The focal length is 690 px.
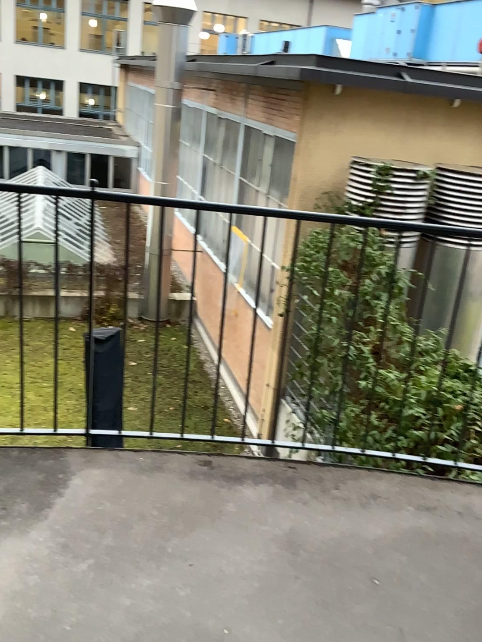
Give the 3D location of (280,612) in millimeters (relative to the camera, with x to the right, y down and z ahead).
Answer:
(118, 856, 1996)

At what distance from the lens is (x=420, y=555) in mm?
2318

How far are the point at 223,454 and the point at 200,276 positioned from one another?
28.9 inches

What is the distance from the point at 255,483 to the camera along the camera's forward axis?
8.68 feet

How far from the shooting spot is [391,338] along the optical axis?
272cm

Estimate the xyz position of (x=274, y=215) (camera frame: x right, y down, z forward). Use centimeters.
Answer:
(12, -39, 253)

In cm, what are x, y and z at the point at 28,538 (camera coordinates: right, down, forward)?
(-68, 69, 219)

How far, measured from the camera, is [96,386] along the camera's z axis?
2.72 meters

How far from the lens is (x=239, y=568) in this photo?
217 cm

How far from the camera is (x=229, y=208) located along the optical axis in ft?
8.51

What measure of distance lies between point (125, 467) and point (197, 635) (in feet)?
2.93

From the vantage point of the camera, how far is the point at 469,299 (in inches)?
104

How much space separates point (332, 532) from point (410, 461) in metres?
0.58

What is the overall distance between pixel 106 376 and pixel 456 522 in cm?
144

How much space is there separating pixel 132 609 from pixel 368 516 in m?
0.96

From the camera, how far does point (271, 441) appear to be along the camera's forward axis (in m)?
2.84

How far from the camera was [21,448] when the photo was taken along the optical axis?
2700 millimetres
